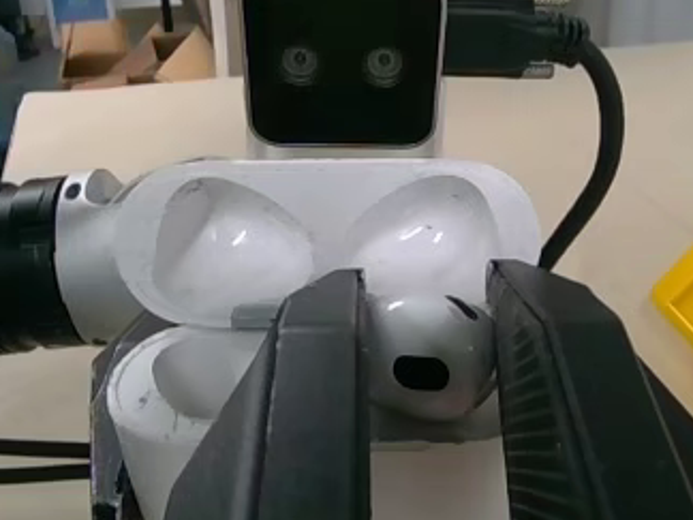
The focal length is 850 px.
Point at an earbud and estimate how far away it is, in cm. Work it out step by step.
Position in the image: (430, 366)
Opposite edges: (432, 296), (432, 418)
Span in the image = 418 - 296 = 122 px
Physical span ≈ 1.5 cm
Depth = focal length · physical span / span in the image = 850 · 1.5 / 122 = 10.5 cm
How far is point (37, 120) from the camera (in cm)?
68.0
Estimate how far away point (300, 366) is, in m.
0.073
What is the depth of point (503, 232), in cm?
12.1
